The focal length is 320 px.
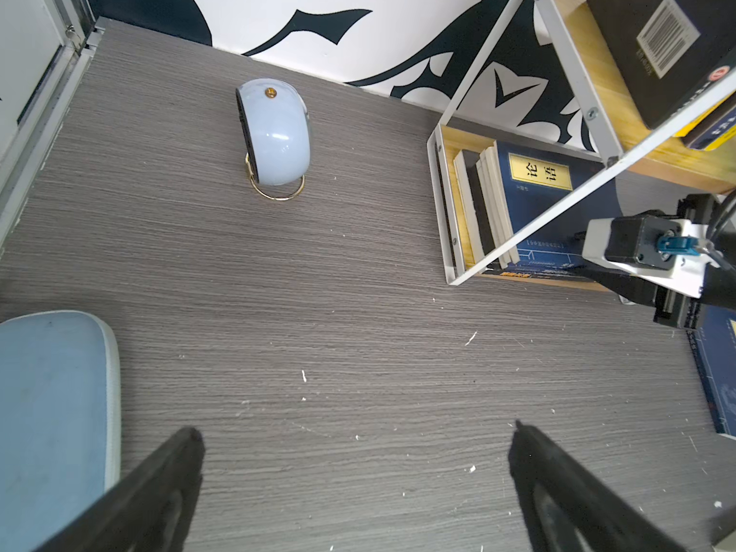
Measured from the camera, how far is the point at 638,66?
22.7cm

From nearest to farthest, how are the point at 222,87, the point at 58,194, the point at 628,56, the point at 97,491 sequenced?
the point at 97,491, the point at 628,56, the point at 58,194, the point at 222,87

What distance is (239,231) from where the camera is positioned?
0.32 metres

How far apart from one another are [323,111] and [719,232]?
1.335 ft

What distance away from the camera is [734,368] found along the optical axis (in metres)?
0.47

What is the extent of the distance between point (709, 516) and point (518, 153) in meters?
0.43

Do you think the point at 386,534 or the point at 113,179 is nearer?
the point at 386,534

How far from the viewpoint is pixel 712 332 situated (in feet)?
1.61

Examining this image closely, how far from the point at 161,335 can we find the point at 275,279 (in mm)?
104

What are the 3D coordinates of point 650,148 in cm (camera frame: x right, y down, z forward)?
(16.2, -6.9, 18.9)

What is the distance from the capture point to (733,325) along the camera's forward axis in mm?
515

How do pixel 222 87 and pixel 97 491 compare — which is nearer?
pixel 97 491

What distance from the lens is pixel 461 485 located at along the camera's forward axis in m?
0.30

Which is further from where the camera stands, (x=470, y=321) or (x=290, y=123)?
(x=470, y=321)

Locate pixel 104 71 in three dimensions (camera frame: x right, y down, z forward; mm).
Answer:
(-287, -208, 330)

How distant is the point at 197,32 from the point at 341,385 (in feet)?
1.50

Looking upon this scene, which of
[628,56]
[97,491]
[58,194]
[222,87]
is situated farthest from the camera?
[222,87]

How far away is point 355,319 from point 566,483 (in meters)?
0.25

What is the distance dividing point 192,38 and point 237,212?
272mm

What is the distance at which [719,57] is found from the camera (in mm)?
179

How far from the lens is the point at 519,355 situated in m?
0.38

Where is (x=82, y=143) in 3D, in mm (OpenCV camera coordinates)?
(-276, -120, 295)

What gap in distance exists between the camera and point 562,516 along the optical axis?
83 mm
